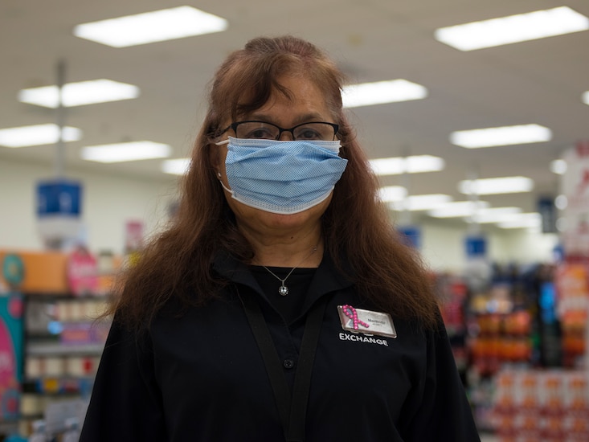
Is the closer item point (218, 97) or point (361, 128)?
point (218, 97)

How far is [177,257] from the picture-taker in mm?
1794

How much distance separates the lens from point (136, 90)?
441 inches

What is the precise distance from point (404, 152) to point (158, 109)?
4.90 m

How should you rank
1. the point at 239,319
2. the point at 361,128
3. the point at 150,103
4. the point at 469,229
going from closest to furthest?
the point at 239,319
the point at 361,128
the point at 150,103
the point at 469,229

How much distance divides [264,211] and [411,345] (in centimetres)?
39

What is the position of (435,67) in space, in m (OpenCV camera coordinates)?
(1.60, -1.75, 10.07)

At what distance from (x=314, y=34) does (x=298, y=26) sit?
1.00 ft

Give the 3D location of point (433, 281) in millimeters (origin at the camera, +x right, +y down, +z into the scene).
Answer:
(301, 131, 1916)

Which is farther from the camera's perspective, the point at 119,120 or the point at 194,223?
the point at 119,120

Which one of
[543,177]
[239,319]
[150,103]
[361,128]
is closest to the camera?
[239,319]

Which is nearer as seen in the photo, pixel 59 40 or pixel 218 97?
pixel 218 97

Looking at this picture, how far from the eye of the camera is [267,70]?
1738 millimetres

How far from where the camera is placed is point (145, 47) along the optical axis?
9.13 m

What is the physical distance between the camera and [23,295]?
7.75 m

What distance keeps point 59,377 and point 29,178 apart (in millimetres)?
10359

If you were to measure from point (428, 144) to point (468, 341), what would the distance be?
335 centimetres

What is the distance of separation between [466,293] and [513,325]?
1.92 meters

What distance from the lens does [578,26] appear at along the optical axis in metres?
8.45

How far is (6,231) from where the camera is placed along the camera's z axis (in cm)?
1687

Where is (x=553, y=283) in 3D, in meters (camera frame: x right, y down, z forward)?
(4.27, 1.03, 14.65)

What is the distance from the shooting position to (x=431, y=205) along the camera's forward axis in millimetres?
23558

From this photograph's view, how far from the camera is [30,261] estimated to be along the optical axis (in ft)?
27.5
